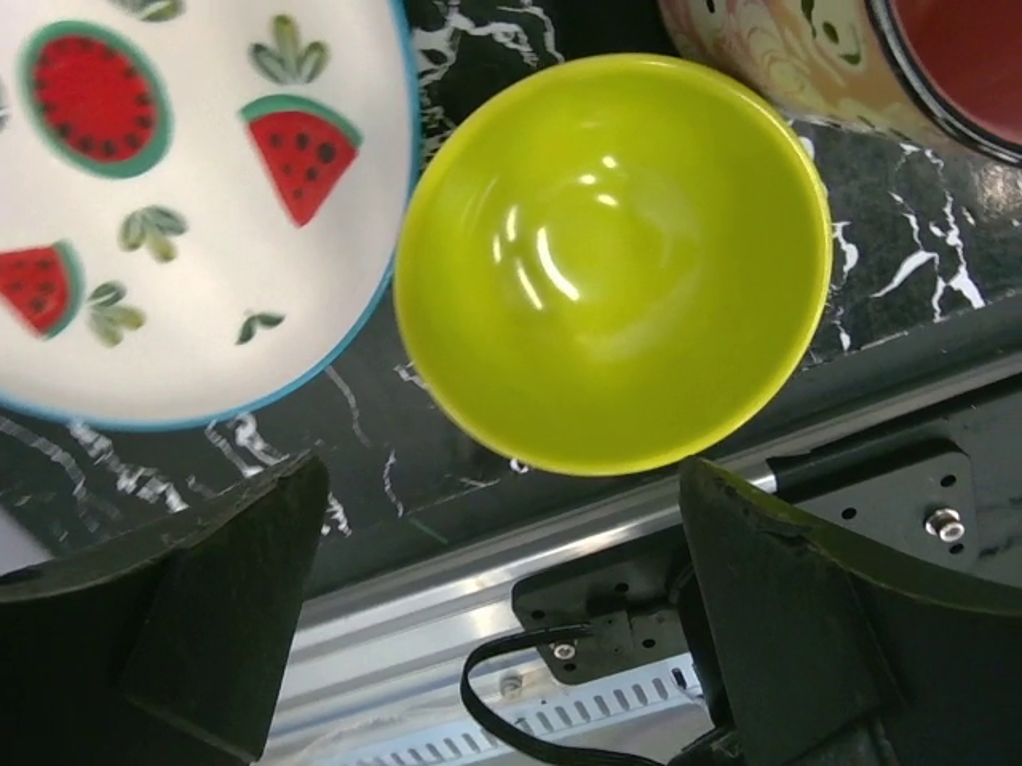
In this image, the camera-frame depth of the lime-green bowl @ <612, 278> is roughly 19.8 centimeters.
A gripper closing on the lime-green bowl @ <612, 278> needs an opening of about 10.8 centimeters.
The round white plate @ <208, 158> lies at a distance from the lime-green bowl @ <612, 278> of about 13.0 centimeters.
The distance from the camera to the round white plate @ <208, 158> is 19.0 centimeters.
